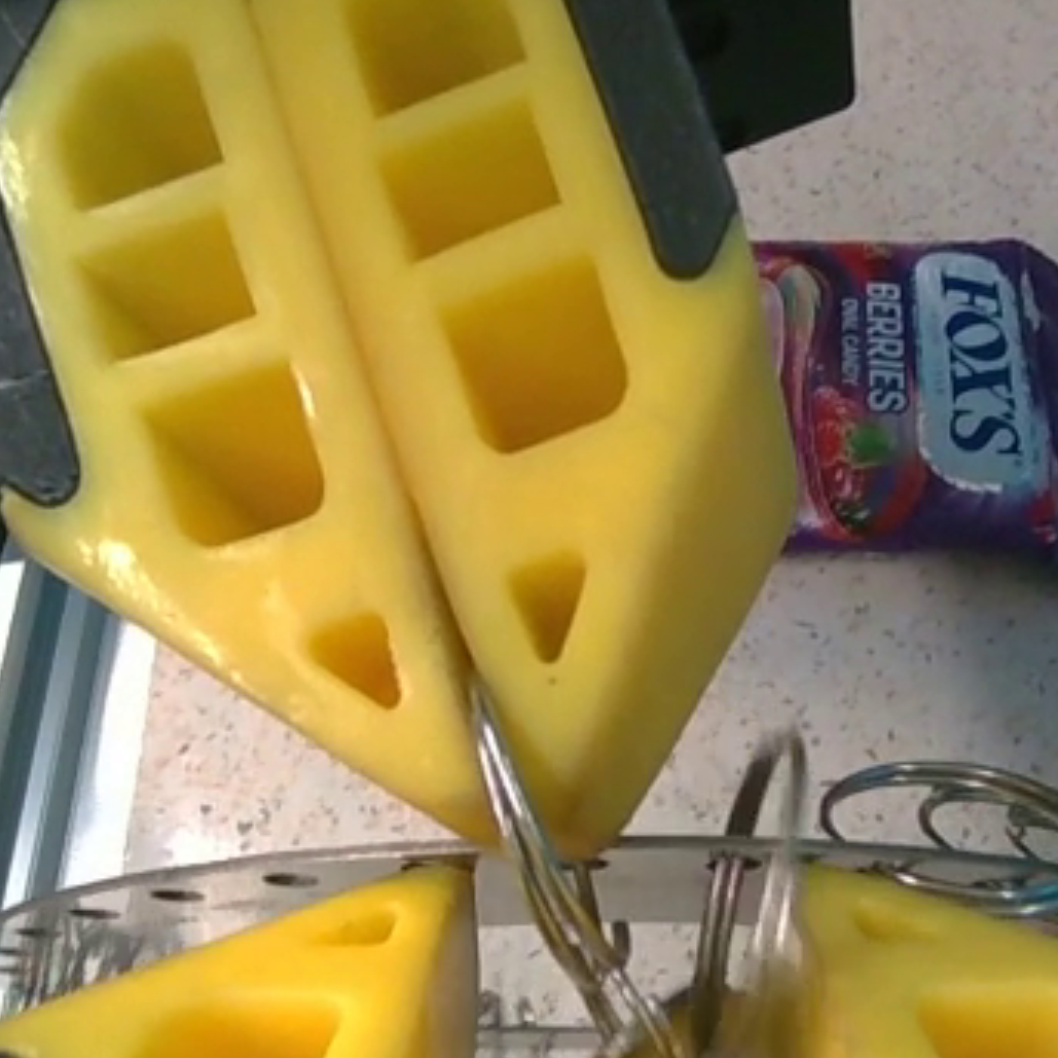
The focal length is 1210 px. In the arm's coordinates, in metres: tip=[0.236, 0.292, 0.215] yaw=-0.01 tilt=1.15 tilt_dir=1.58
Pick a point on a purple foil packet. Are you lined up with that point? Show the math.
Purple foil packet: at (923, 356)
Where the gripper would land if lowered vertically: (621, 926)
Error right in the image ≈ 0.086 m
Error up in the image ≈ 0.226 m
Image right, in the arm's axes = (cos(yaw), sin(yaw)) = (cos(-0.01), sin(-0.01)) = (1.000, -0.010)
Image up, in the arm's axes = (-sin(yaw), cos(yaw)) = (0.010, 1.000)
Move = error right × image right + error up × image up = 0.086 × (1.000, -0.010) + 0.226 × (0.010, 1.000) = (0.088, 0.225) m
Target = tip + move = (0.236, 0.292) + (0.088, 0.225) = (0.324, 0.517) m
Length of the move = √(0.088² + 0.225²) = 0.242 m
Lined up (within 0.02 m)? 0.242 ≥ 0.02, so no
